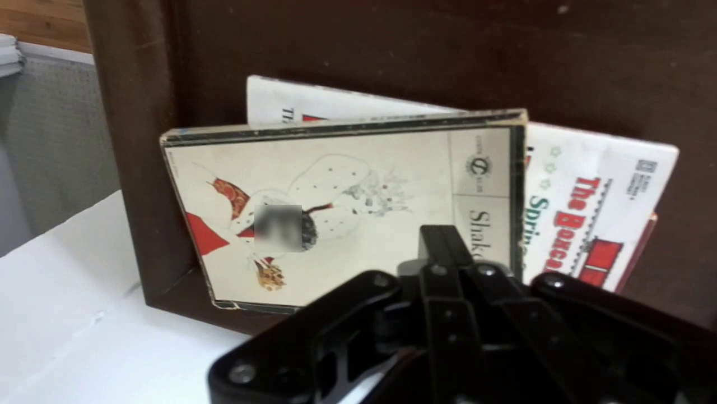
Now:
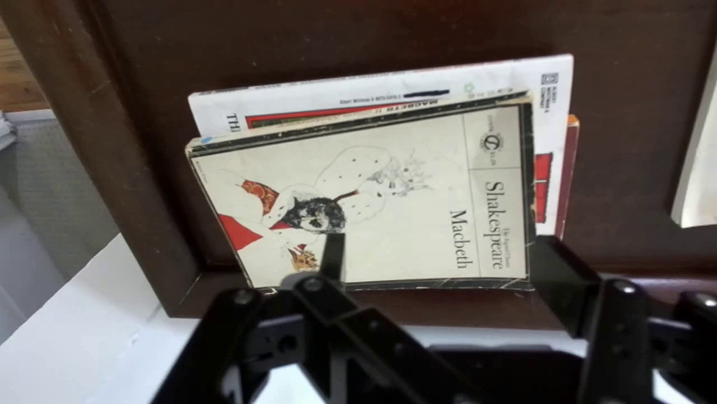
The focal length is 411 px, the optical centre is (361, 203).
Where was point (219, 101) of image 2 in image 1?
[280, 91]
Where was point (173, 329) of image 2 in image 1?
[146, 318]
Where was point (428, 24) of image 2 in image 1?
[526, 73]
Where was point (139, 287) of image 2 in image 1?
[117, 260]
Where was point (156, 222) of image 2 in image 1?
[164, 200]
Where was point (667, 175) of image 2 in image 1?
out of view
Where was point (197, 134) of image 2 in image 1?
[241, 120]
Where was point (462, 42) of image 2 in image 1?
[556, 101]
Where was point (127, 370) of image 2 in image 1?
[82, 350]
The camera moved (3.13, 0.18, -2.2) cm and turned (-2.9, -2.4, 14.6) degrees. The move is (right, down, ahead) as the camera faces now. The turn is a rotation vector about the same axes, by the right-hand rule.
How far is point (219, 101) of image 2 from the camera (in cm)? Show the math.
In image 1: (280, 91)
Lens distortion: small
With the camera's turn undone = (280, 91) rotated by (2.9, 2.4, -14.6) degrees = (268, 92)
Disparity in x = 268 - 219 = 49 px
Pixels from centre = 268 - 361 = -93 px
Depth = (focal length * move right - pixels from centre * move ahead) / disparity = (411 * 3.13 - (-93) * (-2.2)) / 49 = (1286.43 - 204.6) / 49 = 1081.83 / 49 = 22.1 cm
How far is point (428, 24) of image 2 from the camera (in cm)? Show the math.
In image 1: (526, 73)
Lens distortion: small
With the camera's turn undone = (526, 73) rotated by (2.9, 2.4, -14.6) degrees = (507, 6)
Disparity in x = 507 - 428 = 79 px
Pixels from centre = 507 - 361 = 146 px
Depth = (focal length * move right - pixels from centre * move ahead) / disparity = (411 * 3.13 - 146 * (-2.2)) / 79 = (1286.43 - (-321.2)) / 79 = 1607.63 / 79 = 20.3 cm
